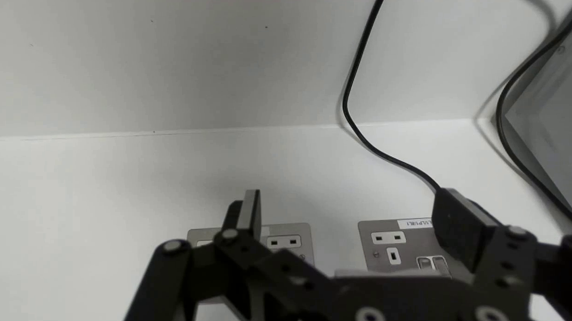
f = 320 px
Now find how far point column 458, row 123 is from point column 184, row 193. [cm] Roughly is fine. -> 42 cm
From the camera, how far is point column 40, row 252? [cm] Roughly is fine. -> 36 cm
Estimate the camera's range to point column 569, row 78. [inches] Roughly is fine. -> 15 in
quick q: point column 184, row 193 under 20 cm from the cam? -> Nope
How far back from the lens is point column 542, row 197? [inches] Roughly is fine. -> 17 in
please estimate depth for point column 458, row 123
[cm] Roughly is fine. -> 50 cm
